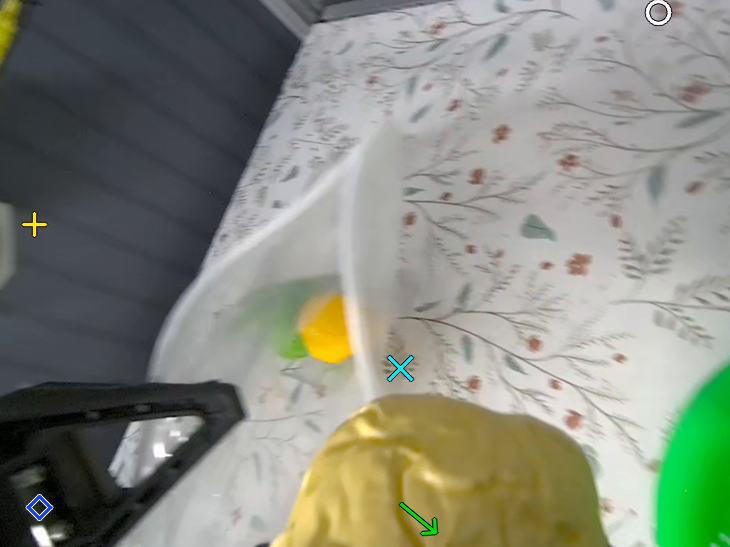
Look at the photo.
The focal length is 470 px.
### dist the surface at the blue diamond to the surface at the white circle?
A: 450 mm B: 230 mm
A

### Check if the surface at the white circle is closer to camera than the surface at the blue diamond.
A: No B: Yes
A

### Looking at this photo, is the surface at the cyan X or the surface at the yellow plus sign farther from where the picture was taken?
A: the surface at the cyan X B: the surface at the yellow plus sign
B

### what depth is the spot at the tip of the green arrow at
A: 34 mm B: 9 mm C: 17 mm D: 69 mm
D

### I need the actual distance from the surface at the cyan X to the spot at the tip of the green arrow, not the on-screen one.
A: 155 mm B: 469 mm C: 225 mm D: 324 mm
D

